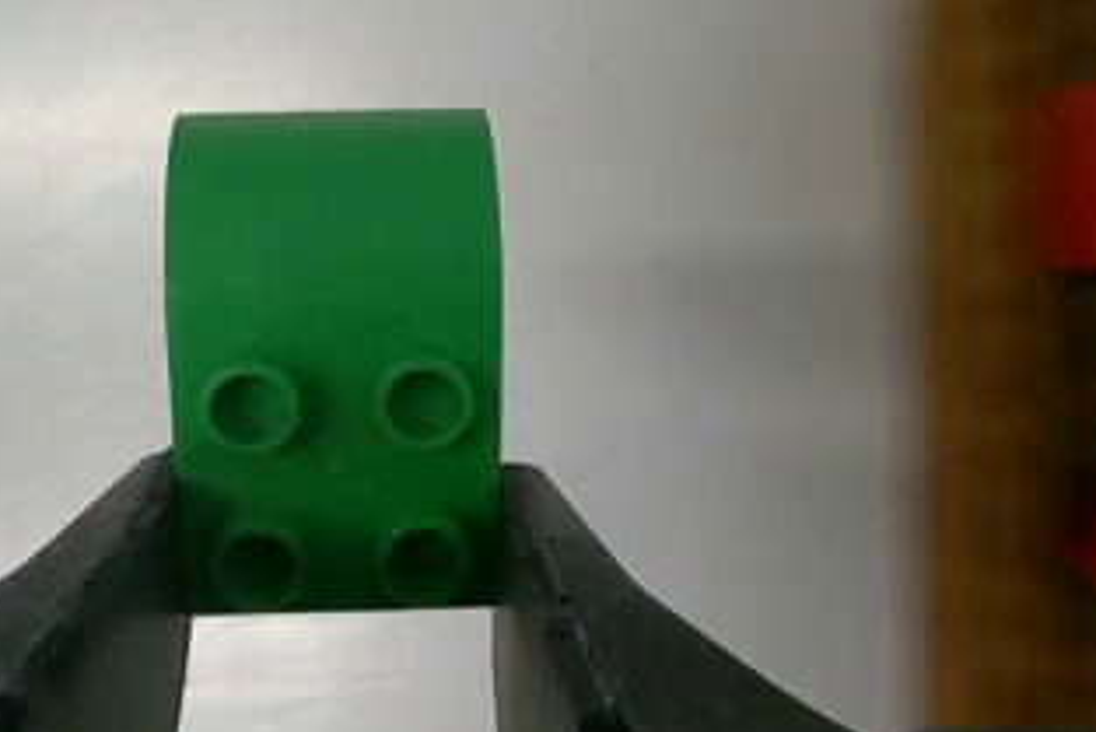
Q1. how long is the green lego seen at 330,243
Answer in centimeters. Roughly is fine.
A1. 5 cm.

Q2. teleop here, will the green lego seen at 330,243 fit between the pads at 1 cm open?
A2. No.

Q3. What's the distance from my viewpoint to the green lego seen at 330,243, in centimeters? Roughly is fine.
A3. 13 cm.

